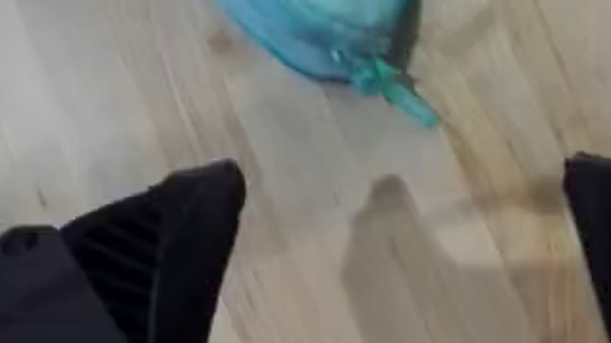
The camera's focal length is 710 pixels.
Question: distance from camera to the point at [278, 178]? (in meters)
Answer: 0.353 meters.

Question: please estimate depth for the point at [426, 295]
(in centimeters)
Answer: 33.1 centimeters.

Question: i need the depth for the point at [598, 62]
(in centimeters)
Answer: 29.9 centimeters.

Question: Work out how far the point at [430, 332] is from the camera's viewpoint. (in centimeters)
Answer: 33.2 centimeters.

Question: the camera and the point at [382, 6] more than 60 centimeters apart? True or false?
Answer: False.

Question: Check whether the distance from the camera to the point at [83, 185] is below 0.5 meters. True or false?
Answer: True.

